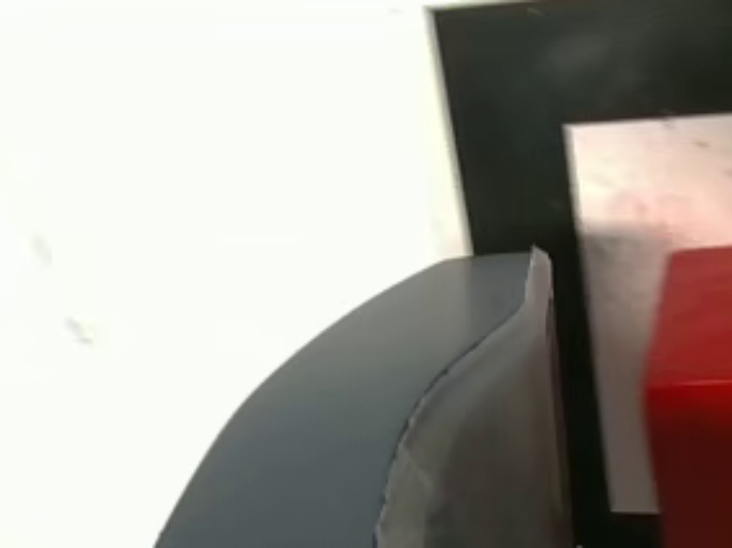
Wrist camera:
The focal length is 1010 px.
whether pixel 552,11 is farther from the viewer than pixel 236,231
Reply YES or NO.
NO.
Where along the depth axis is pixel 254,277, counting from the camera?
17.7 cm.
Please determine how far apart pixel 673,391 and pixel 710,9 are.
5.5 cm.
Depth estimate for pixel 673,391, please.
11.2 cm.
Which has the larger depth value, pixel 635,342 or pixel 78,205?
Pixel 78,205.
From the camera, how far is pixel 710,9?
13.3 cm.
From pixel 254,277, how far is pixel 78,205?
3.3 cm.
